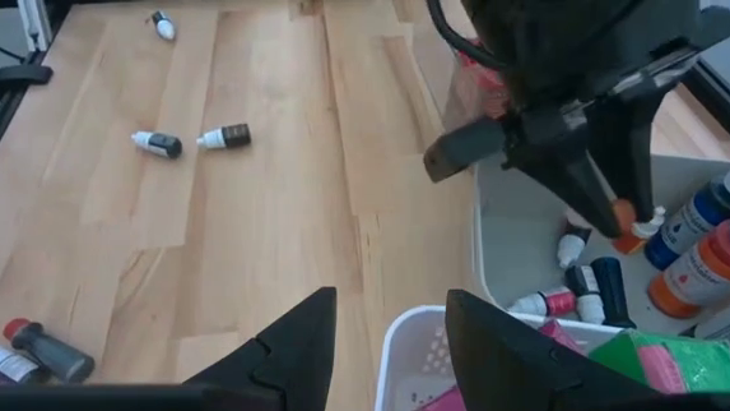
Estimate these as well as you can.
Which way along the image's horizontal axis does the small bottle at (x=728, y=259) need to go to meet the red cap at (x=21, y=321)? Reply with left or right.

Left.

Ignoring left and right, is the small bottle at (x=728, y=259) up or down from the red cap at (x=21, y=321) in the picture?

Up.

To get the tiny bottle at (x=646, y=234) to the horizontal middle of the wrist-camera image, which way does it need to be moved sideways?

Left.

